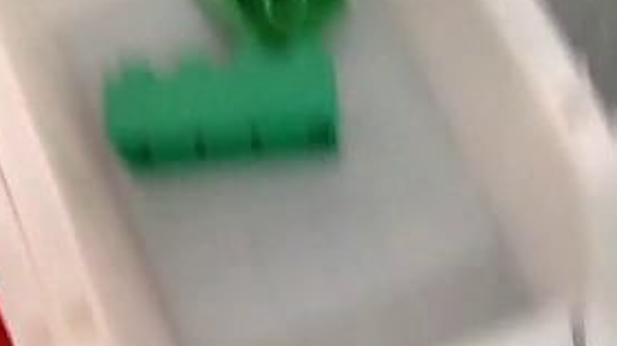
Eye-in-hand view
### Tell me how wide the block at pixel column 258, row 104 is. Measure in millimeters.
26 mm

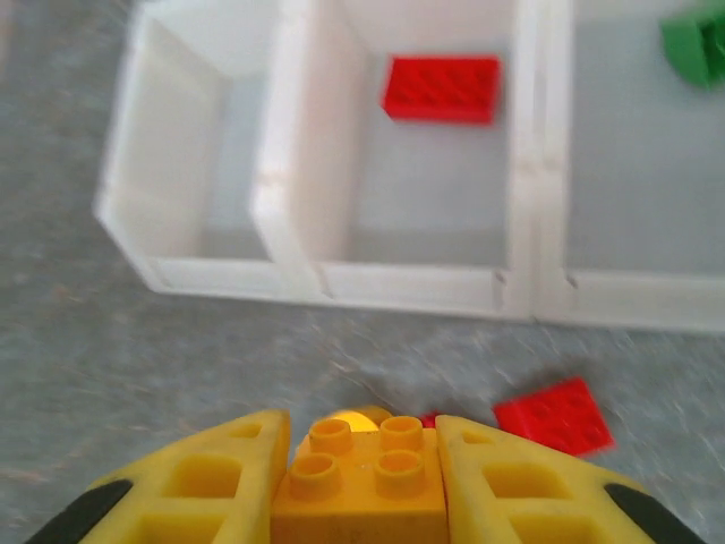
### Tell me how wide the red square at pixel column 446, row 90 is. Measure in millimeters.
35 mm

